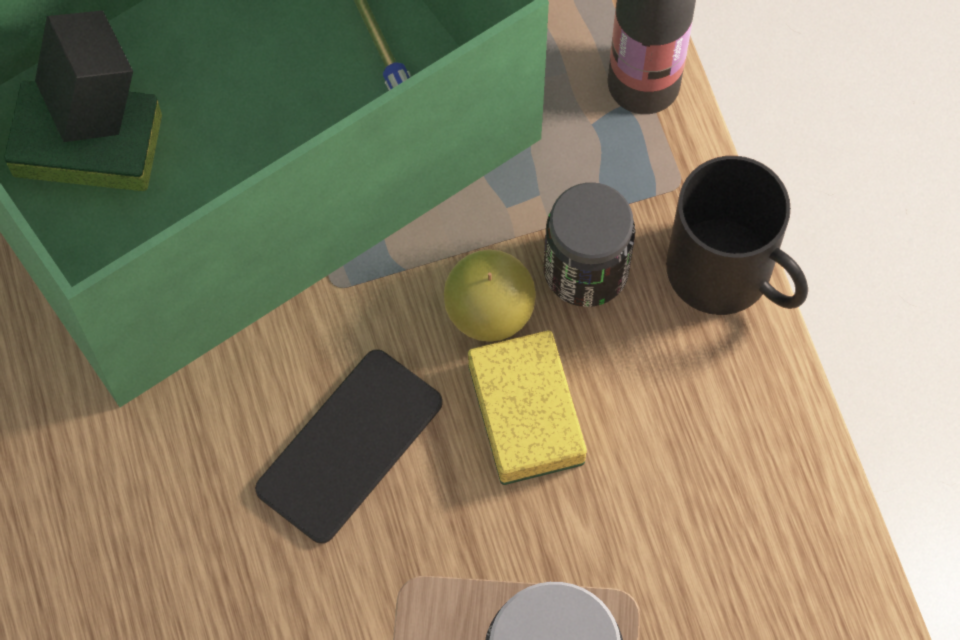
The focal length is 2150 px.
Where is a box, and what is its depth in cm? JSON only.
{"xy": [83, 75], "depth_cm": 163.1}
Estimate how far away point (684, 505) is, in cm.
162.6
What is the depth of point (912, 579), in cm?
226.8
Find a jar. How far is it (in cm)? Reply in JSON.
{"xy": [588, 244], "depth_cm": 159.9}
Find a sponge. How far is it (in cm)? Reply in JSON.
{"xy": [84, 157], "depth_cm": 169.4}
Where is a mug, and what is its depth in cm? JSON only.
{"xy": [733, 223], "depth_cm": 170.8}
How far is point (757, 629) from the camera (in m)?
1.59
